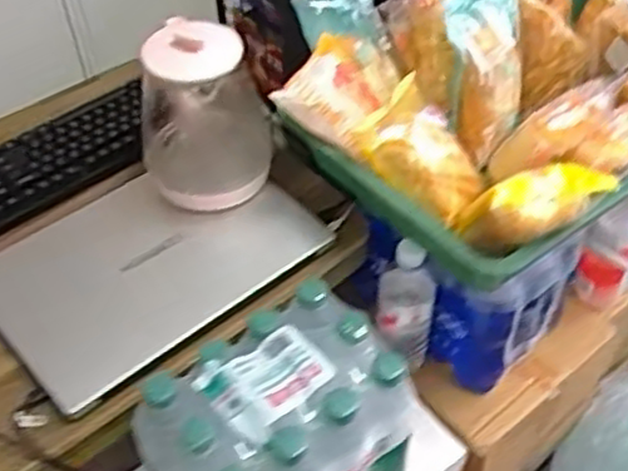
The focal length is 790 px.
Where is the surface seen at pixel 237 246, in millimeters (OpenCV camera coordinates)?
(-87, 12, 920)

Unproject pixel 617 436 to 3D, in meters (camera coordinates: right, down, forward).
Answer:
(0.434, 0.288, 1.108)

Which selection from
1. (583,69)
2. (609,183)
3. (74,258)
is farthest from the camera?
(583,69)

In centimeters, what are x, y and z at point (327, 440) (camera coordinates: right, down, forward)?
(1.3, 19.0, 73.5)

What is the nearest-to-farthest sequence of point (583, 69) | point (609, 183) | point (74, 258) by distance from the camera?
point (609, 183)
point (74, 258)
point (583, 69)

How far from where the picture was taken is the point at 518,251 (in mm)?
758

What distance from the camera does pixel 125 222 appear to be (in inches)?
37.16

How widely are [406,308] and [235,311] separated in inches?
7.93

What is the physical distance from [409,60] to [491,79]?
0.388 ft

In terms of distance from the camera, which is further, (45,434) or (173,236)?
(173,236)

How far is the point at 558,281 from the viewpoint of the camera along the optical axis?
0.939 metres

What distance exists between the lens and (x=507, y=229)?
2.435 feet

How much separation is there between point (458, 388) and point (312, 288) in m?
0.295

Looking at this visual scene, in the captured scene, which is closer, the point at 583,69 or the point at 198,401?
the point at 198,401

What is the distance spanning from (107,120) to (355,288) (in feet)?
1.303

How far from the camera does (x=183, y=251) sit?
0.917 metres

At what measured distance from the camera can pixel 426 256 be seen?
35.23 inches

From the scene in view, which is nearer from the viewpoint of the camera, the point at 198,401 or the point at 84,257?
the point at 198,401

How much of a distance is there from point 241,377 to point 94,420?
16.5 centimetres

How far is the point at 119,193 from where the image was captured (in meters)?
0.972

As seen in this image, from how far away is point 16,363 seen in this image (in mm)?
830

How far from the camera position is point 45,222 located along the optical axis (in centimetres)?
95.9

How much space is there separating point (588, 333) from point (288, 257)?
433 millimetres
